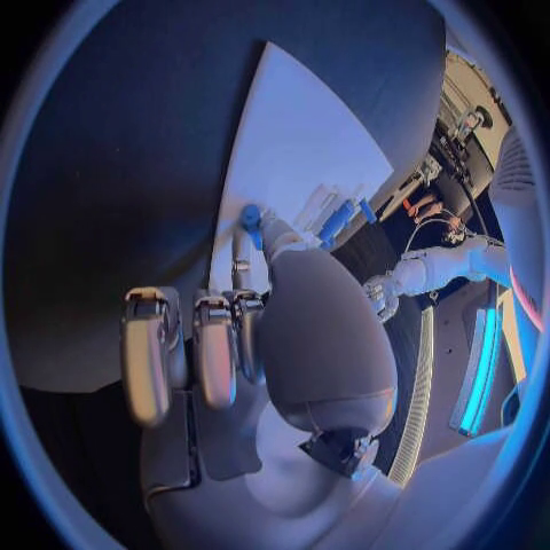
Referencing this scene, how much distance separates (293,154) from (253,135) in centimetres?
3.8

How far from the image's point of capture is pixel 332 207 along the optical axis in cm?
17.9

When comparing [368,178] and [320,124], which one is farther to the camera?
[368,178]

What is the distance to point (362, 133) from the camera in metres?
0.115

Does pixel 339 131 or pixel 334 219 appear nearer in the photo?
pixel 339 131

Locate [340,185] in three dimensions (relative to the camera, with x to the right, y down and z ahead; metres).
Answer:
(0.090, -0.093, 0.177)

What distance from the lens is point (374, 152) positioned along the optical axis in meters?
0.155

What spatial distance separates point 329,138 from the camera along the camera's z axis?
10.2 centimetres

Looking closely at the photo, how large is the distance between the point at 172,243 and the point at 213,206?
0.038 metres

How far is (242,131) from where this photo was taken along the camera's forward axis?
0.068 metres

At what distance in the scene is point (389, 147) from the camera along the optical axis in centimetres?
16.5

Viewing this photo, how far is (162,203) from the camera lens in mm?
73

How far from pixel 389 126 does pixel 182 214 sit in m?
0.234

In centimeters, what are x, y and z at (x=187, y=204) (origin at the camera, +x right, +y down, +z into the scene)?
(-5.3, -3.5, 8.6)

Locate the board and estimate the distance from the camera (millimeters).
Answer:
(298,150), 99 millimeters

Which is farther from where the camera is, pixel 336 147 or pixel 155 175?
pixel 336 147

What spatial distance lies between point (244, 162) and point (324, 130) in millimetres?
66

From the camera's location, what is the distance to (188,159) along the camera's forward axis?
6.5 centimetres
